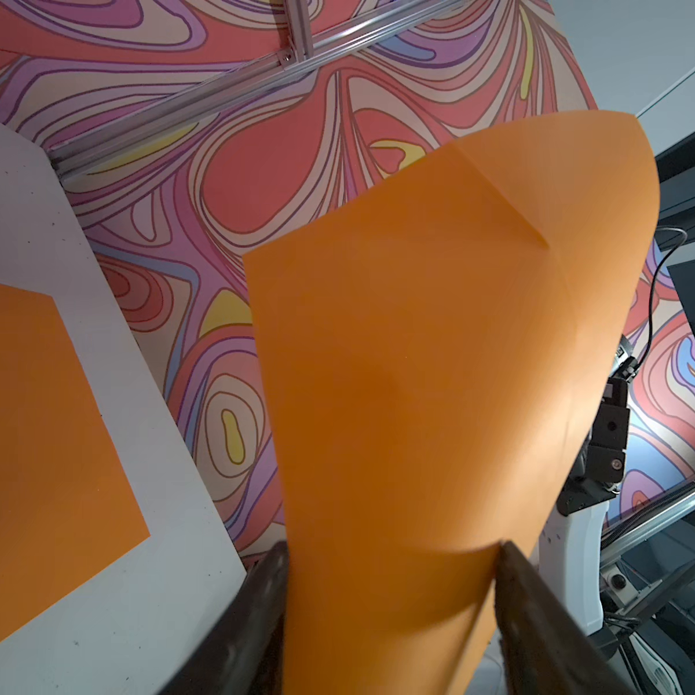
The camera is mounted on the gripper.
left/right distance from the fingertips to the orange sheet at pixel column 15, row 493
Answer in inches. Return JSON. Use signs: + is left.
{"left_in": 12.4}

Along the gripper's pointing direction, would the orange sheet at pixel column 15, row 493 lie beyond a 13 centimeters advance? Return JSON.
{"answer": true}

